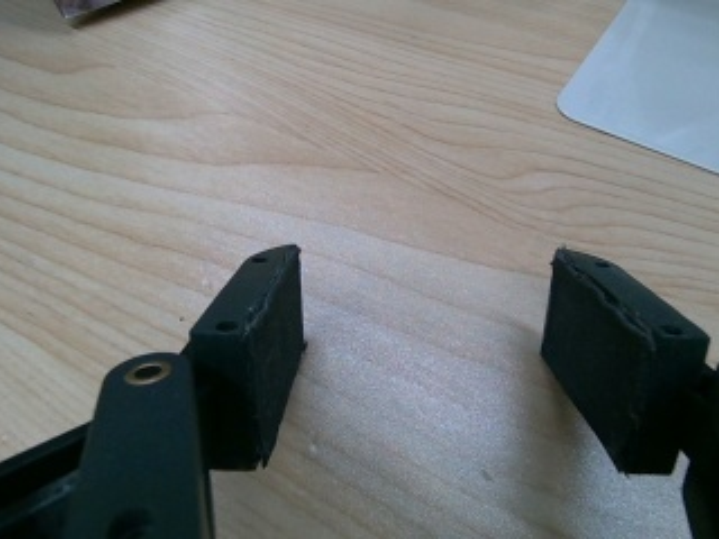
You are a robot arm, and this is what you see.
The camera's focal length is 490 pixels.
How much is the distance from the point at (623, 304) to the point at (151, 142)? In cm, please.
13.5

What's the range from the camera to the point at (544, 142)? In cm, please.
14.4

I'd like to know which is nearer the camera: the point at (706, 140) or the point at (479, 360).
point at (479, 360)

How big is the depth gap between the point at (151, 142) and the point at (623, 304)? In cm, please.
8.0

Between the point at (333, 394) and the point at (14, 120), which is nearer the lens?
point at (333, 394)

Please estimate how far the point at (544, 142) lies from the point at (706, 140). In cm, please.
5.0

